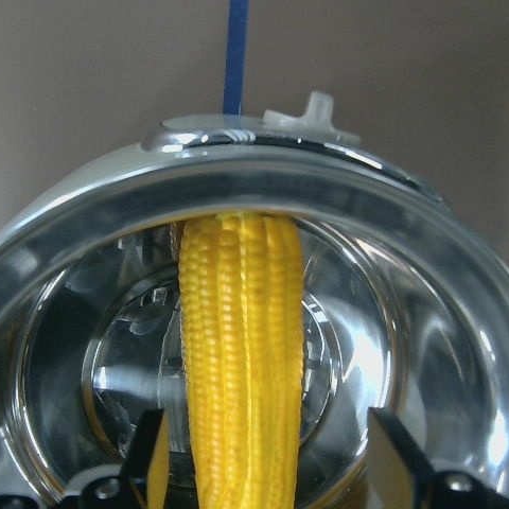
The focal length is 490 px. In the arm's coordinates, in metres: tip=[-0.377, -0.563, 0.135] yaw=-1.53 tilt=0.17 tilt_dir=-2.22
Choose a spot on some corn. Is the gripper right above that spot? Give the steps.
Corn: pixel (241, 278)
Spot straight below the gripper: (244, 377)
Gap right in the picture ≈ 0.000 m
Gap up in the picture ≈ 0.040 m
Picture right, in the arm's axes = (cos(yaw), sin(yaw)) = (cos(-1.53), sin(-1.53)) = (0.041, -0.999)
Picture up, in the arm's axes = (-sin(yaw), cos(yaw)) = (0.999, 0.041)
Move = gap right * picture right + gap up * picture up = 0.000 * (0.041, -0.999) + 0.040 * (0.999, 0.041) = (0.040, 0.002) m
Goal = tip + move = (-0.377, -0.563) + (0.040, 0.002) = (-0.337, -0.561) m
Distance to move = sqrt(0.040^2 + 0.002^2) = 0.040 m
Lined up (within 0.02 m)? 0.040 >= 0.02, so no
